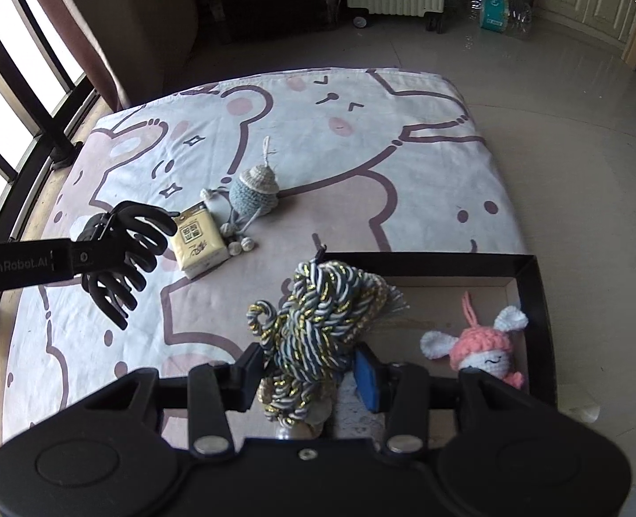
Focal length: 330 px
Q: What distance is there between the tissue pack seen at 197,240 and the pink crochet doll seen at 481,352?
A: 0.297 meters
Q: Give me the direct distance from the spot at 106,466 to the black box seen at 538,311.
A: 0.304 meters
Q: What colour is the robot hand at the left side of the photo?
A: Black
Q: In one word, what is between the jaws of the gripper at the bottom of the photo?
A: Rope
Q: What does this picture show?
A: A black gripper is at a bundle of shiny cord over an open box with a crochet doll in it, on a surface covered in cartoon-print fabric, with a robot hand, a small packet and another crochet item nearby.
